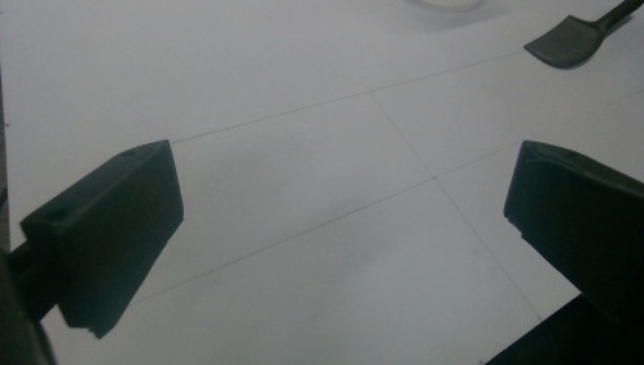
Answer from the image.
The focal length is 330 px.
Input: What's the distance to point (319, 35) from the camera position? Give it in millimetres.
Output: That's 308 millimetres.
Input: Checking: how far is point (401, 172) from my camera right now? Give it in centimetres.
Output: 23.6 centimetres.
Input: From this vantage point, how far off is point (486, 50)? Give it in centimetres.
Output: The camera is 33.6 centimetres from point (486, 50).
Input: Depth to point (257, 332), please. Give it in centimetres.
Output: About 16.7 centimetres.
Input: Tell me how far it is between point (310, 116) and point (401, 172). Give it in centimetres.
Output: It comes to 8.0 centimetres.
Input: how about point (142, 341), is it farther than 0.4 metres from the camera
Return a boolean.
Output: false
